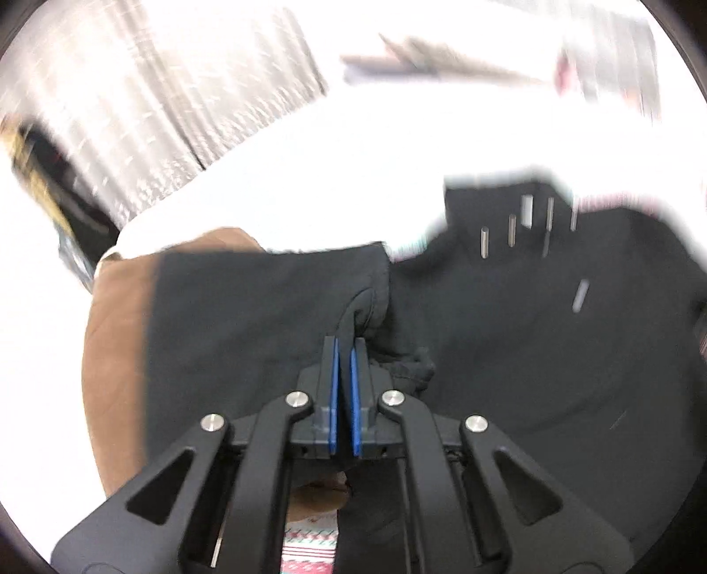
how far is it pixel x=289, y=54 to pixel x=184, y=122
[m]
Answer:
about 1.051 metres
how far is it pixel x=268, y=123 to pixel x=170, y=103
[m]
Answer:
about 0.852 metres
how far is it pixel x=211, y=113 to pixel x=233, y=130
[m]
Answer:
about 0.240 metres
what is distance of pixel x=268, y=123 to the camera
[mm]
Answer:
about 1904 millimetres
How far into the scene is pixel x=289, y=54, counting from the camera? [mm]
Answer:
about 1660 millimetres
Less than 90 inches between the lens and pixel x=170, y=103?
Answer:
yes
